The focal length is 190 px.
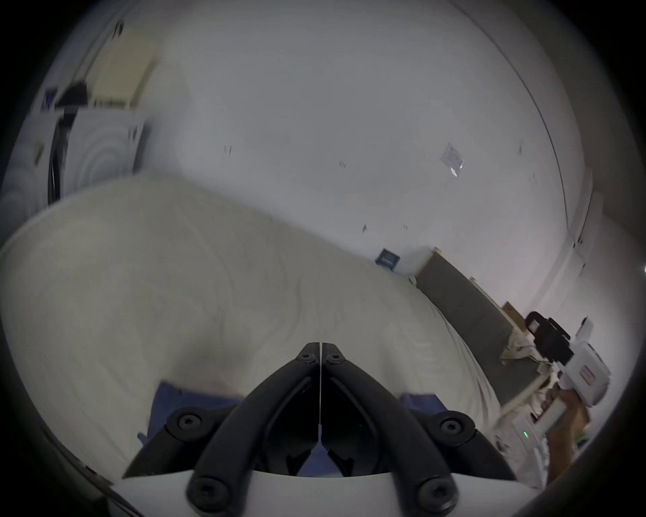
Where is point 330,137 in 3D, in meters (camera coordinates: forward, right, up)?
(0.929, 0.038, 0.683)

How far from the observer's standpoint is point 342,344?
48.8 cm

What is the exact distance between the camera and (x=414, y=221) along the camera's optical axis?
4.093ft

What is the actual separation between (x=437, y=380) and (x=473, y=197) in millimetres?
1411

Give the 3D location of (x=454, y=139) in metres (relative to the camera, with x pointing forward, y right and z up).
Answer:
(0.962, 0.917, 0.846)

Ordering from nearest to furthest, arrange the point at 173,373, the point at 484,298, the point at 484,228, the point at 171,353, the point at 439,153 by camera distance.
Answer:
the point at 173,373 → the point at 171,353 → the point at 484,298 → the point at 439,153 → the point at 484,228

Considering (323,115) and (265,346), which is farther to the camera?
(323,115)

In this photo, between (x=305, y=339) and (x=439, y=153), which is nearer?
(x=305, y=339)

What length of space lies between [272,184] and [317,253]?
49.7 centimetres

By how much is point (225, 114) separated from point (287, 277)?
979 millimetres

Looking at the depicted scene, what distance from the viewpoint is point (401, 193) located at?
113.9 centimetres

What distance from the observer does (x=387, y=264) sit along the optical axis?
139.8cm

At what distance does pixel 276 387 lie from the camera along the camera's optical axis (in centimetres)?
6.4

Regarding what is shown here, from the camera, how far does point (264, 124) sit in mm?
847

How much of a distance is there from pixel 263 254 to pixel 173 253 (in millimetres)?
304

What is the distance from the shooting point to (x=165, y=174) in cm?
74.4

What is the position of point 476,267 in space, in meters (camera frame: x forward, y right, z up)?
(1.576, 1.596, -0.078)

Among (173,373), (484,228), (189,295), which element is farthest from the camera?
(484,228)

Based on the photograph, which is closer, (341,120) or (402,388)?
(402,388)

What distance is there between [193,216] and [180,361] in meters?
0.54

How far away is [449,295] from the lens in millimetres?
1034

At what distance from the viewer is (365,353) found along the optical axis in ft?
1.64

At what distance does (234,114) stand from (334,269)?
1007mm
